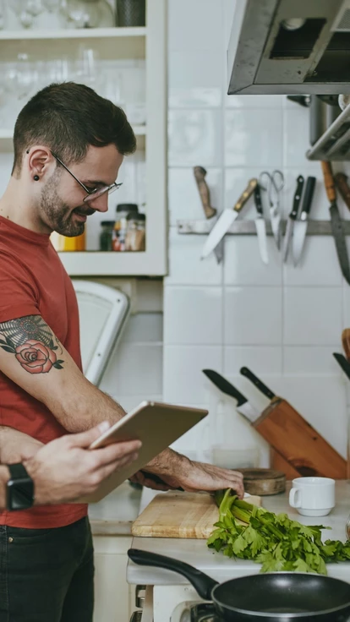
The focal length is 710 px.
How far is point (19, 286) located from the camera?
3.98 feet

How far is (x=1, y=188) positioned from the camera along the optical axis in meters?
2.23

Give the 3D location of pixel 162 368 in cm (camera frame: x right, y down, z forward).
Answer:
(-4, 18, 218)

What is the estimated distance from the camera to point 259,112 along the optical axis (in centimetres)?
204

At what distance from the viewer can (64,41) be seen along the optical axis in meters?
2.00

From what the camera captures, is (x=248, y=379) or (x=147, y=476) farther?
(x=248, y=379)

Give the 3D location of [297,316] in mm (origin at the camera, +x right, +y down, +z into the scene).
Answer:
(350, 16, 2033)

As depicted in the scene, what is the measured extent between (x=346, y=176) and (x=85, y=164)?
3.13ft

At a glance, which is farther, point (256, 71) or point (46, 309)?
point (46, 309)

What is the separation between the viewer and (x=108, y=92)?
2.07 m

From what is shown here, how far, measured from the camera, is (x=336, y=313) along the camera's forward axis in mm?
2031

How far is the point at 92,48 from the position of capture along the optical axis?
6.68 ft

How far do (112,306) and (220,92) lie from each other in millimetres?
693

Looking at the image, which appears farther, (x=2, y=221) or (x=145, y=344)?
(x=145, y=344)

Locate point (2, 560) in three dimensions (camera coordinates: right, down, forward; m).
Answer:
(-0.30, 0.43, 1.22)

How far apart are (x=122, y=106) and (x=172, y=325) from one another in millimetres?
644

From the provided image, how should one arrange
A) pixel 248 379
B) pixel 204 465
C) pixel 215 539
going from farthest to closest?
pixel 248 379 → pixel 204 465 → pixel 215 539

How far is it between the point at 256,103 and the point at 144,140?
34 cm

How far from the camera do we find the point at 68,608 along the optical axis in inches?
55.8

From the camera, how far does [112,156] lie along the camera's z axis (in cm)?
139

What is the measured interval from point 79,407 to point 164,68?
114 centimetres

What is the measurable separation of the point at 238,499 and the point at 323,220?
3.06 feet

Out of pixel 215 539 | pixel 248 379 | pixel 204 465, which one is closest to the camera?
pixel 215 539
